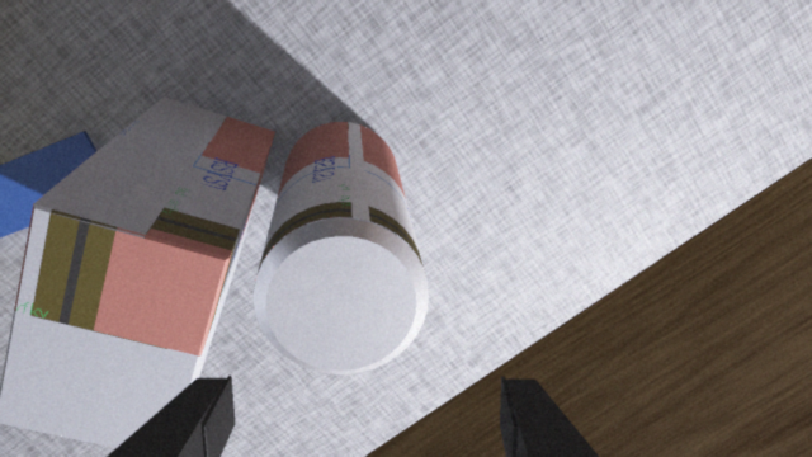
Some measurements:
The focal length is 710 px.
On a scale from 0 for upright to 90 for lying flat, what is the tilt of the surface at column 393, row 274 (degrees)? 90°
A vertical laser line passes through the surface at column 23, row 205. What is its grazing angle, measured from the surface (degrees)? 90°
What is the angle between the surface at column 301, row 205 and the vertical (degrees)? 0°
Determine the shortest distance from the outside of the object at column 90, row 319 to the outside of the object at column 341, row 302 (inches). 0.3 in
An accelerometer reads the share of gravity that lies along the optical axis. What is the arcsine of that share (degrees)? 68°
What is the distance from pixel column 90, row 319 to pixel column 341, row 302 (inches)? 2.7 in
